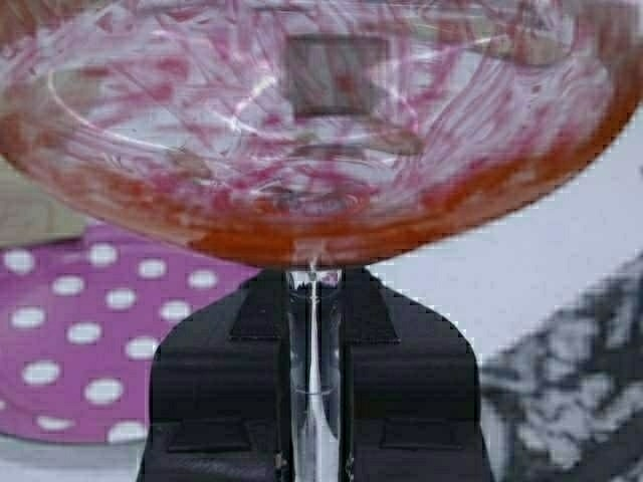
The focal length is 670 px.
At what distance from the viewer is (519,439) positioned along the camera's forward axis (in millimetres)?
311
